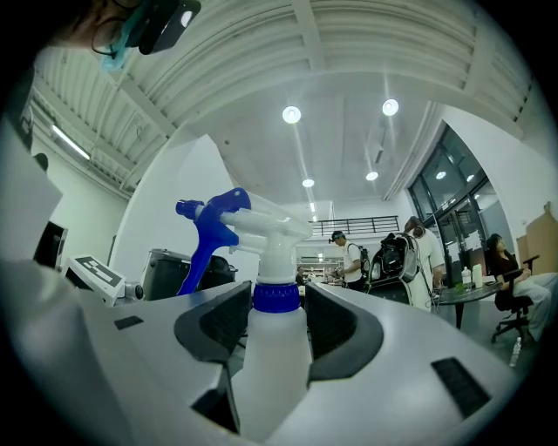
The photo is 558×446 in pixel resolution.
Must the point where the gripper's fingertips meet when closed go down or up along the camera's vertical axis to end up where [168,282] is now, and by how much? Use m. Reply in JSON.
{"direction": "down", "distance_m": 0.567}

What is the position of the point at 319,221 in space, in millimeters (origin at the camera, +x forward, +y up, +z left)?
(6377, -80, -1997)

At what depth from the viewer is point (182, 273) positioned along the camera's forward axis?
1162 millimetres

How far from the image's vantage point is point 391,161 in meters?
4.20

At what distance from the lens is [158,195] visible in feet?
2.92

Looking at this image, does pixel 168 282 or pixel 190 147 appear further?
pixel 190 147

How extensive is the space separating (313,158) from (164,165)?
517.5 cm

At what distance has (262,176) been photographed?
608.1 centimetres

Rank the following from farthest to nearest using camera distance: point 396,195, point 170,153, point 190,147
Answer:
point 396,195 > point 190,147 > point 170,153

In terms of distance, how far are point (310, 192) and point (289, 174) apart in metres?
1.50

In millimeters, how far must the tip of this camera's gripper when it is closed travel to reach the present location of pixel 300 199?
6923

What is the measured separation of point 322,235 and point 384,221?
3050mm

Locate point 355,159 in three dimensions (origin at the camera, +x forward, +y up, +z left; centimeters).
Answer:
(475.3, 251.2, -315.7)

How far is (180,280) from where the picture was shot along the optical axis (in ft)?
3.67

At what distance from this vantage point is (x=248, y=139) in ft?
14.53

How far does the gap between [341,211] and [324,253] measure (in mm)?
2266

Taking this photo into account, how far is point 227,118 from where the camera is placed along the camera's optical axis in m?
1.10

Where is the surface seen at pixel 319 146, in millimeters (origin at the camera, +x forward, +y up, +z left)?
(4526, 2803, -1530)

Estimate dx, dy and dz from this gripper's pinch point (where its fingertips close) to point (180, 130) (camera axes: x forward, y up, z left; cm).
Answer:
(92.4, 100.7, 104.5)

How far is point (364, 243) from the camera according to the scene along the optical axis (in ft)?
16.70

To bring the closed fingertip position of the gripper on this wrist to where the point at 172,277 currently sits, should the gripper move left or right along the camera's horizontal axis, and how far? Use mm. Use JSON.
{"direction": "left", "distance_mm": 1074}

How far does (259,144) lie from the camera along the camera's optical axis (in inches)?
181.52

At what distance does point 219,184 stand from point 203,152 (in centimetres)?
77.6

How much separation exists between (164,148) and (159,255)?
1.04 metres

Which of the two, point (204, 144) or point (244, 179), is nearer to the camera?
point (204, 144)

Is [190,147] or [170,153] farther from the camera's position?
[190,147]

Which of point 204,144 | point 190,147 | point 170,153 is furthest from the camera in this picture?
point 204,144
